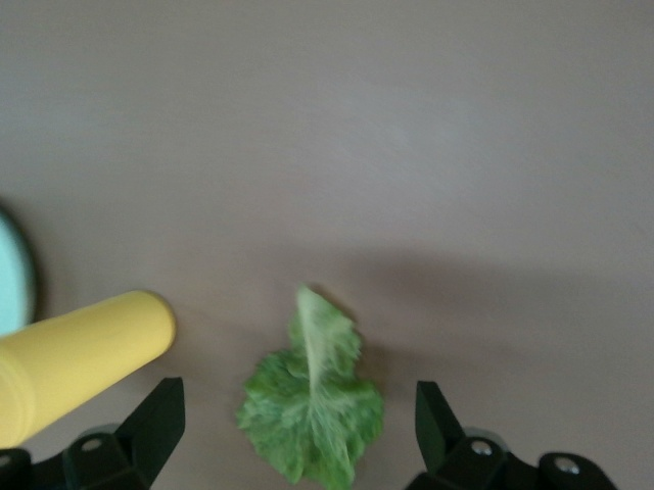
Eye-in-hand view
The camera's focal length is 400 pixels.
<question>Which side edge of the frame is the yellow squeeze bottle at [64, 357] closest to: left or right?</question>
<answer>left</answer>
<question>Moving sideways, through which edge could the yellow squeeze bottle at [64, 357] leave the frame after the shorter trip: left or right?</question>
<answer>left</answer>
